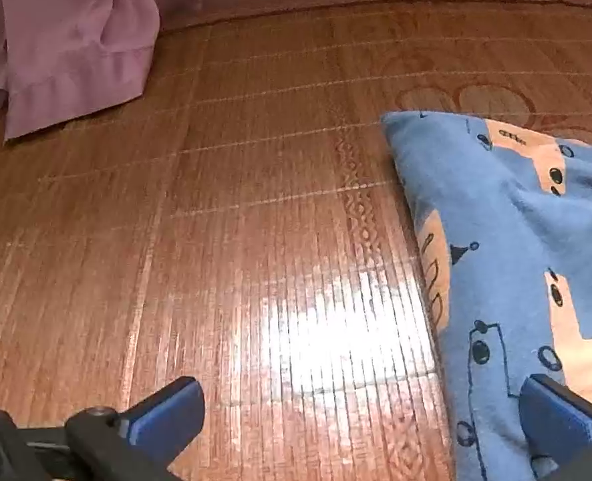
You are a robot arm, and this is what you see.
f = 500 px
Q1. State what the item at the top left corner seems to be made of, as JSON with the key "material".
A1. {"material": "fabric"}

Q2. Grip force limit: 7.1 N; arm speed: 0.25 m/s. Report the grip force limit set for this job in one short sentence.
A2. The grip force limit is 7.1 N.

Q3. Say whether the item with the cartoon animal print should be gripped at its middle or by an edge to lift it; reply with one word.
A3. Edge

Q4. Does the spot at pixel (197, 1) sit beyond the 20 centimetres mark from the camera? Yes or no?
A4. Yes.

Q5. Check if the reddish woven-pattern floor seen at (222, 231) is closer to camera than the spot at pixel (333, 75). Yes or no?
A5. Yes.

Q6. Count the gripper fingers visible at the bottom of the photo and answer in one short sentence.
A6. There are two gripper fingers visible.

